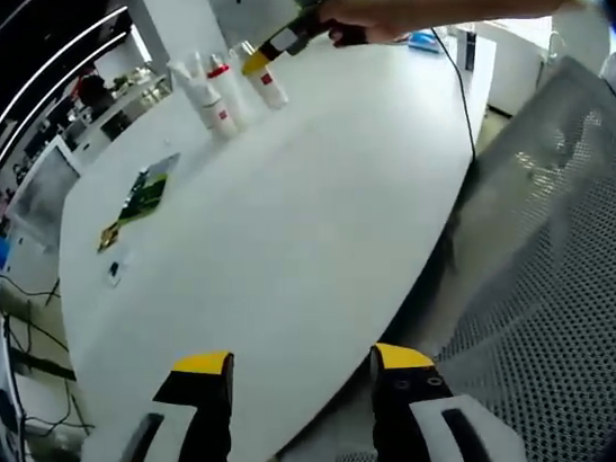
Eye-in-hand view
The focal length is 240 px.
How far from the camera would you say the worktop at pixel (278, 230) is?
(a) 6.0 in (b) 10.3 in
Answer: b
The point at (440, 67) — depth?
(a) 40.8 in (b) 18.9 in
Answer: b
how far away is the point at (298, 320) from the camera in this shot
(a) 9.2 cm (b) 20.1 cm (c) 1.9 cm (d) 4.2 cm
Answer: b
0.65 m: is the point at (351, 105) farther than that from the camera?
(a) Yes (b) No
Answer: b
